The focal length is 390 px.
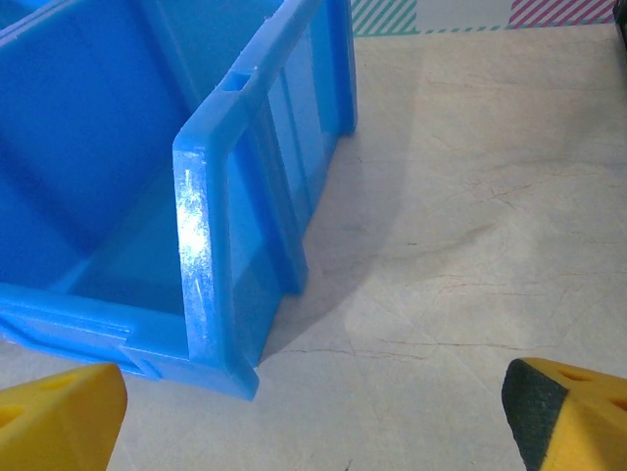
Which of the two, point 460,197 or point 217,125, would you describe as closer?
point 217,125

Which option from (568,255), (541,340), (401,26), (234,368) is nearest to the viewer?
(234,368)

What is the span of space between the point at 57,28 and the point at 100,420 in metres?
0.215

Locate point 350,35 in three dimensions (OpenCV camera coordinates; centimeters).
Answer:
(2.5, -12.0, 22.9)

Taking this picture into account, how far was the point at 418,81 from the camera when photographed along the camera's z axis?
0.312 m

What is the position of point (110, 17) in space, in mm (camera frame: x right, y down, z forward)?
(-123, -136, 237)

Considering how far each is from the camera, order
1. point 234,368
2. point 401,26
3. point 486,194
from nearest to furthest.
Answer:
point 234,368 < point 486,194 < point 401,26

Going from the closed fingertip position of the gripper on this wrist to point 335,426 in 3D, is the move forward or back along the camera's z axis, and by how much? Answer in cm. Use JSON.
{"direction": "forward", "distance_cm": 6.0}

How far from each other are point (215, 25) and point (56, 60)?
4.73 inches

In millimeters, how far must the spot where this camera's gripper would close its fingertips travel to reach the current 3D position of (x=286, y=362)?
85

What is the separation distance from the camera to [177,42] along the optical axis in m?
0.292

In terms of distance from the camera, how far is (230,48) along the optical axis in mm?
295

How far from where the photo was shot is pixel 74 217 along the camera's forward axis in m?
0.222

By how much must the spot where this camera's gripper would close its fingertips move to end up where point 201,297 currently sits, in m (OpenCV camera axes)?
(-0.033, -0.017, 0.020)

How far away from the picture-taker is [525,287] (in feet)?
0.588

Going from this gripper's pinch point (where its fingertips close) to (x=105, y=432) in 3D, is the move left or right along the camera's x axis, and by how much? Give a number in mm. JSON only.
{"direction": "left", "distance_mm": 47}

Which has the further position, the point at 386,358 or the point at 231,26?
the point at 231,26

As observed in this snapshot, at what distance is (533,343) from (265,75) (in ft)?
0.497

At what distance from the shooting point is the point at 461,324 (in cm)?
17.3

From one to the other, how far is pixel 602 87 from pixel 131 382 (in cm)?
34.9

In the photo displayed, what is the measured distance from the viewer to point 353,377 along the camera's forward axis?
16.5 centimetres

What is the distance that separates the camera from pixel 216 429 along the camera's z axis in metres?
0.160

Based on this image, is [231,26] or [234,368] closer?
[234,368]

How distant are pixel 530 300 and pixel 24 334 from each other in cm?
22.6

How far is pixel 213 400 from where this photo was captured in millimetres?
168

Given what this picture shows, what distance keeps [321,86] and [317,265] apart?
0.109m

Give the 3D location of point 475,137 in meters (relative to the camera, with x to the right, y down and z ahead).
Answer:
(0.111, -0.066, 0.255)
